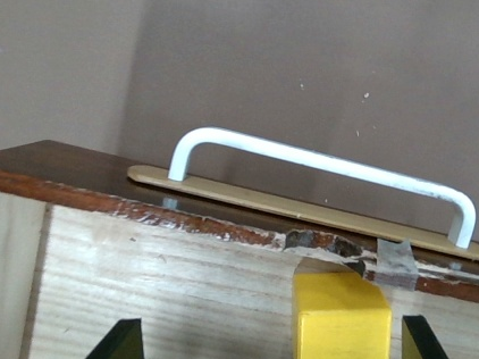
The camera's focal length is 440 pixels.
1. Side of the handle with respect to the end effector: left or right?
right
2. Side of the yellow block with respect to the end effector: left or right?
right
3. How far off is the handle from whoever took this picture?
0.24 m
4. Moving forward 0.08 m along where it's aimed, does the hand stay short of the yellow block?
no
